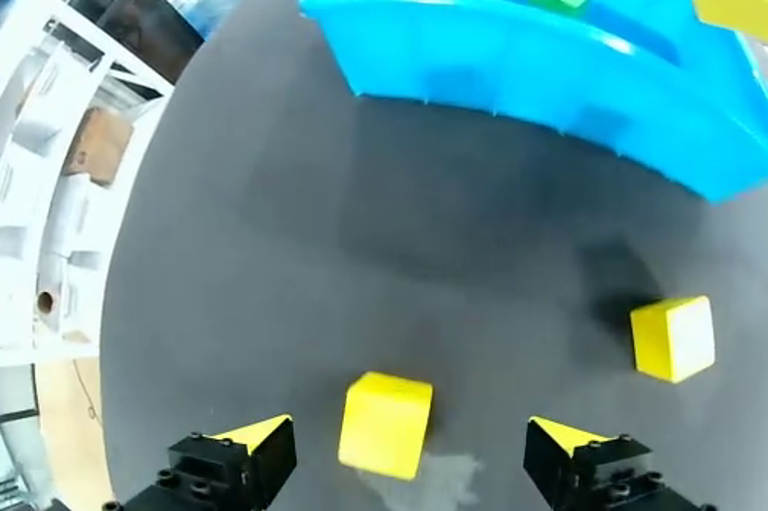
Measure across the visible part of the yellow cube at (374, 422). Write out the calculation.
True size ≈ 3.1 cm
Opposite edges: (342, 415), (426, 434)
Size in the image = sqrt((426 - 342)^2 + (434 - 415)^2) = 86 px
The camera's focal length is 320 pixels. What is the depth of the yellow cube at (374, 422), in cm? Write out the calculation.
Depth = focal length * true size / size in the image = 320 * 3.1 / 86 = 11.5 cm
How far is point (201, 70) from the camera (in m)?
0.163
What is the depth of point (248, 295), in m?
0.148
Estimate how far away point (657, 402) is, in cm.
12.6
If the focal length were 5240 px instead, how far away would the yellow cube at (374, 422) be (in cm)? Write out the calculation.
Depth = focal length * true size / size in the image = 5240 * 3.1 / 86 = 188.9 cm
